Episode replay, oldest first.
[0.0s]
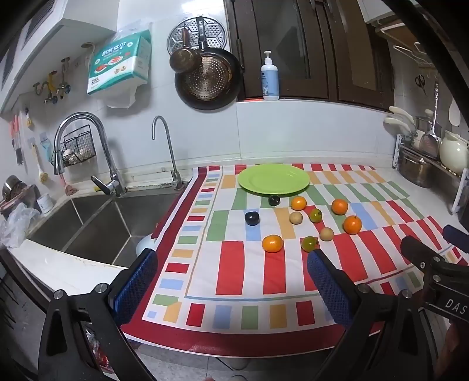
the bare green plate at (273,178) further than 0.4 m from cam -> yes
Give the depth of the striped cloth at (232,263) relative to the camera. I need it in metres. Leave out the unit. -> 0.288
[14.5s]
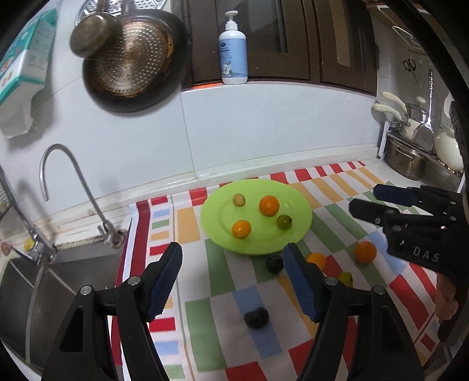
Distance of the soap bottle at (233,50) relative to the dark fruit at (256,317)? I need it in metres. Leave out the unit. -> 0.464
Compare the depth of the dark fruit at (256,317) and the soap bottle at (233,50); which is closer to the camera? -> dark fruit
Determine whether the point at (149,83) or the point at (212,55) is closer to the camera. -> point at (149,83)
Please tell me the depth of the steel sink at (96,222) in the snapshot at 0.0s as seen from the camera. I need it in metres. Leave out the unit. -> 0.514
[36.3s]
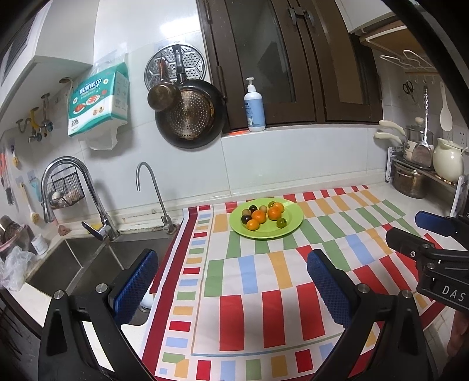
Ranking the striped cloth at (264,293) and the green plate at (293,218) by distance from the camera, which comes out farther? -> green plate
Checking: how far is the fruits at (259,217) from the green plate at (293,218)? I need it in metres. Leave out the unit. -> 0.099
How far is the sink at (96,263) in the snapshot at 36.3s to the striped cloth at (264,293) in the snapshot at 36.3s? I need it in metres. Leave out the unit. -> 0.565
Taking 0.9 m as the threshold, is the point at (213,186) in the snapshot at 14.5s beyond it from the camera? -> no
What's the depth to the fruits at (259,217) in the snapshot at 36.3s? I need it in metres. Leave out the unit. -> 0.501
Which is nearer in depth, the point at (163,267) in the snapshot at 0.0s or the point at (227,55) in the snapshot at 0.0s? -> point at (163,267) in the snapshot at 0.0s
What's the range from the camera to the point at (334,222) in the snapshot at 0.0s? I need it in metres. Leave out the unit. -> 0.343
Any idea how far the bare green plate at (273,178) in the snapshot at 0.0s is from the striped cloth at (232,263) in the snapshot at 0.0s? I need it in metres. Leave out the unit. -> 0.338
